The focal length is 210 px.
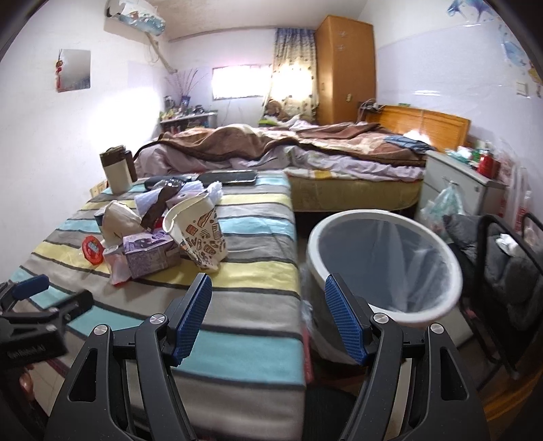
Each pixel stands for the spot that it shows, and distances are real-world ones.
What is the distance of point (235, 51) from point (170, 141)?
243.4 centimetres

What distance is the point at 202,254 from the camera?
0.792 feet

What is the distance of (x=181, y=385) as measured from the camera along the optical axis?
0.398 ft

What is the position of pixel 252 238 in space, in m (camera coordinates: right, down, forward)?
(-0.019, 0.020, 0.295)

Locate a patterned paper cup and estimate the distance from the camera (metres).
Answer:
[198,234], 0.242 metres

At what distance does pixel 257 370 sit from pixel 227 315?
6.4 cm

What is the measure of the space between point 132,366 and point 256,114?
3.072m

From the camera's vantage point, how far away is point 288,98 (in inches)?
100.80

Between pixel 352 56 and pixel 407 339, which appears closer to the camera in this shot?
pixel 407 339

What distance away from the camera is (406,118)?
1.274m

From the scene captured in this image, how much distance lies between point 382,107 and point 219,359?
2.307 metres

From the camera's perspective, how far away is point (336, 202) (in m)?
0.921

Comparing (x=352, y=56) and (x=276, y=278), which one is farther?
(x=352, y=56)

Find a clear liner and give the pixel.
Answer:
(383, 261)

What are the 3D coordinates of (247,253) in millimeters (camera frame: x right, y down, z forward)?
(-24, 37, 269)

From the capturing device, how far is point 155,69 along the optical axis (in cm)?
189.1

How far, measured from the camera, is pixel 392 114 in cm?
147.5

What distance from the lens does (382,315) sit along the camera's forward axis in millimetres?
72

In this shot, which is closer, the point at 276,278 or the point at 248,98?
the point at 276,278
